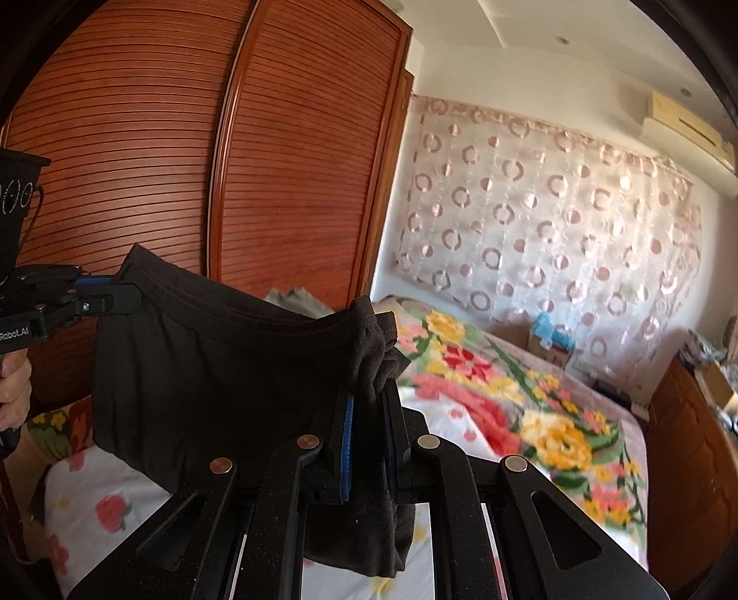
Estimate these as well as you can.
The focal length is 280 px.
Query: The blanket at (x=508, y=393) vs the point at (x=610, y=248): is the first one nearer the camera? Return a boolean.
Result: true
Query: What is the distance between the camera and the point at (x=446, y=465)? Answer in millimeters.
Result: 73 millimeters
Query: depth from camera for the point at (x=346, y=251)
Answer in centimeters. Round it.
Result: 130 centimeters
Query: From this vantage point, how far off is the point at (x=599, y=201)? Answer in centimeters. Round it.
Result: 132 centimeters
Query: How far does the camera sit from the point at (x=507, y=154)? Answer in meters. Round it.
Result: 1.60 meters
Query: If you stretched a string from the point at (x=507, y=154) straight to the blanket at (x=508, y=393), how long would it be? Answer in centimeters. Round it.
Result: 157 centimeters
